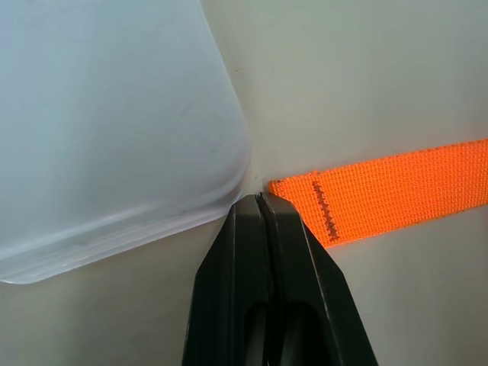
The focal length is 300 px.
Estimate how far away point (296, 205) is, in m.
0.097
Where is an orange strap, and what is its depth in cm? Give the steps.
Position in the image: (381, 194)
Edges: (377, 158), (391, 231)
Apparent size = sqrt((391 - 377)^2 + (231 - 158)^2) = 74 px
Actual size: about 2.6 cm
Distance from the camera = focal length * actual size / apparent size = 300 * 2.6 / 74 = 10.5 cm
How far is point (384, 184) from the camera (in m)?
0.104
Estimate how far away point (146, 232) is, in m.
0.085
